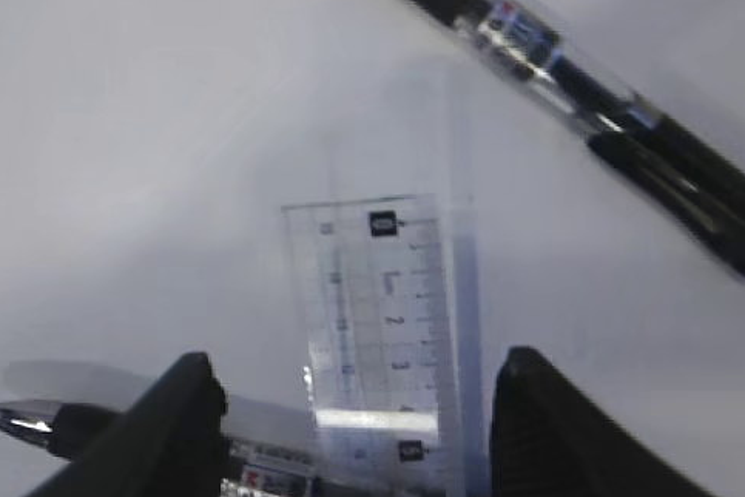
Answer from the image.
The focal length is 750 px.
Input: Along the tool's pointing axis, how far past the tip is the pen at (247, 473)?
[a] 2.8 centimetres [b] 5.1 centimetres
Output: a
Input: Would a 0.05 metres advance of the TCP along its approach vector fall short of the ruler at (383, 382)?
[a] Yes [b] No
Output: b
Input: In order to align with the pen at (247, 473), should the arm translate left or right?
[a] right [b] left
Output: b
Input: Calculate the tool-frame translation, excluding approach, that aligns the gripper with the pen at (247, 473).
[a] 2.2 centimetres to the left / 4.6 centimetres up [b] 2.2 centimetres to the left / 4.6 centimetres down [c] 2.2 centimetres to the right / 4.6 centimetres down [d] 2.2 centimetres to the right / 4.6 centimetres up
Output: b
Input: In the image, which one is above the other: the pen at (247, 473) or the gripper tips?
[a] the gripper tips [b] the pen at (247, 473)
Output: a
